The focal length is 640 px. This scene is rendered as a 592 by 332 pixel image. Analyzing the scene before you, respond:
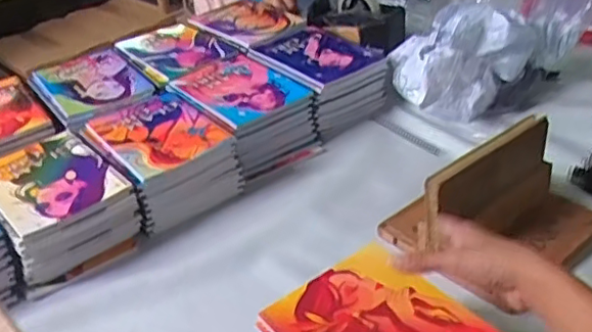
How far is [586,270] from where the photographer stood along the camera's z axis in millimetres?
731

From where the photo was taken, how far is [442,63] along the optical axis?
3.184ft

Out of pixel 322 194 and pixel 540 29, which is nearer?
pixel 322 194

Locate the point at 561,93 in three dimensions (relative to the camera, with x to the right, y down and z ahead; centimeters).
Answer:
(44.7, -12.2, 106.8)

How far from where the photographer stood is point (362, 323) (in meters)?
0.56

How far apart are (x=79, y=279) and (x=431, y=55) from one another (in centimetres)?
60.2

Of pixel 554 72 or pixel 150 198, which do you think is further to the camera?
pixel 554 72

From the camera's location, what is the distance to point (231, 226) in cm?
83.9

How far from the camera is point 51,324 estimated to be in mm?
716

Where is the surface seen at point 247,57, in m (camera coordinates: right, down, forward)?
(-0.081, -0.182, 1.068)

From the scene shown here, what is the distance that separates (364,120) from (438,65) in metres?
0.15

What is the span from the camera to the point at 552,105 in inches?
40.09

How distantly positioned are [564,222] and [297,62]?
0.49m

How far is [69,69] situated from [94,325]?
519mm

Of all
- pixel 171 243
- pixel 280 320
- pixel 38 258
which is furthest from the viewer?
pixel 171 243

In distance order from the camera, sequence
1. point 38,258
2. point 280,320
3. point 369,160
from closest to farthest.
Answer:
point 280,320, point 38,258, point 369,160

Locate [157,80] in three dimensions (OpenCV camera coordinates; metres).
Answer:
(-0.224, -0.139, 1.031)

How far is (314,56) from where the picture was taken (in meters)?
1.05

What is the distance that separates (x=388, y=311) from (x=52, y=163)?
519mm

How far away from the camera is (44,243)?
75.8cm

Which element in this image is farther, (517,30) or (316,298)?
(517,30)

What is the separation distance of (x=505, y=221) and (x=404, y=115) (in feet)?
1.02

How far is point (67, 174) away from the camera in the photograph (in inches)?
32.64
